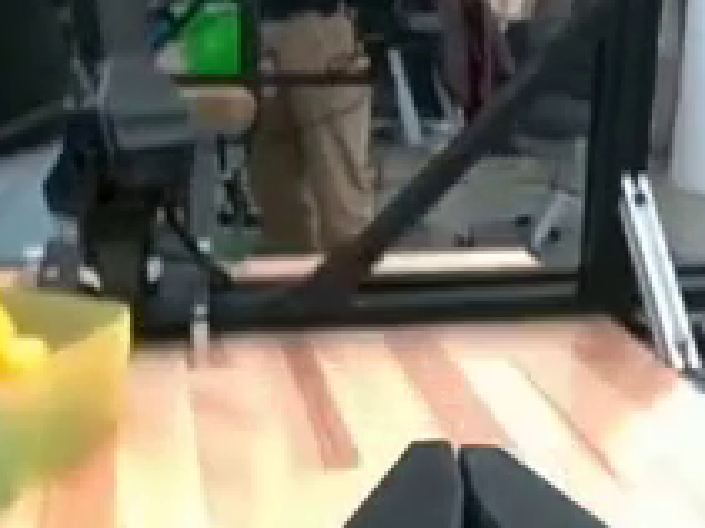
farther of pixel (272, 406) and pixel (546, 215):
pixel (546, 215)
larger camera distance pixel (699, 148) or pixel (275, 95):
pixel (699, 148)
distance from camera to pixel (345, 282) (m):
0.8
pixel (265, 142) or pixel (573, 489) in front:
pixel (573, 489)
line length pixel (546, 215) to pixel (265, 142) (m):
2.0
